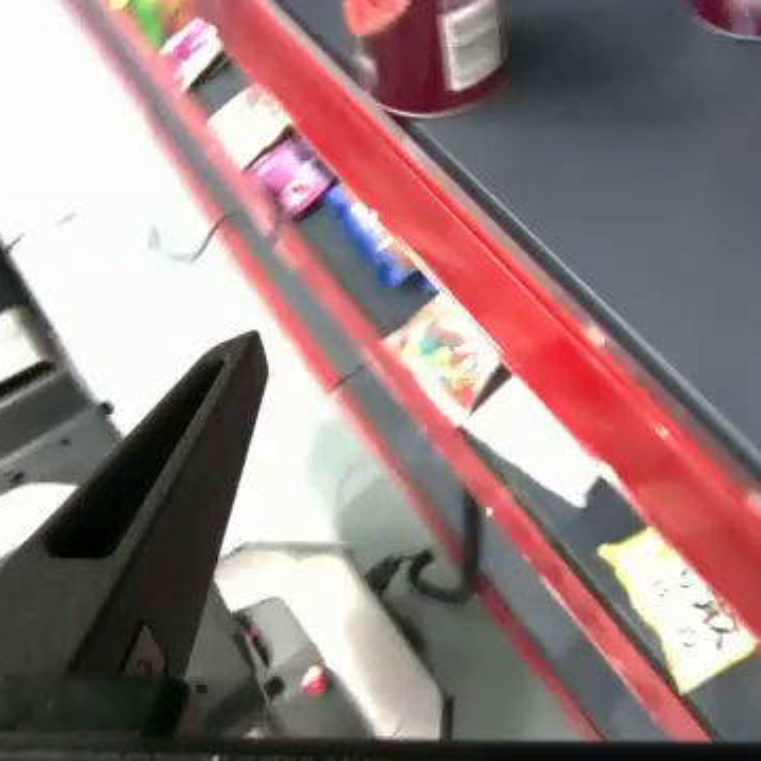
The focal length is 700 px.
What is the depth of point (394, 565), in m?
1.087
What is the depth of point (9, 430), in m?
0.422
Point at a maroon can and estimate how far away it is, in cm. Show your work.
Position in the image: (428, 41)
Opposite edges: (356, 58), (504, 58)
Size in the image = 504 − 356 = 148 px
Real size ≈ 5.7 cm
Distance = focal length × real size / size in the image = 700 × 5.7 / 148 = 27.0 cm
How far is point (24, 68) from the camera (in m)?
1.679
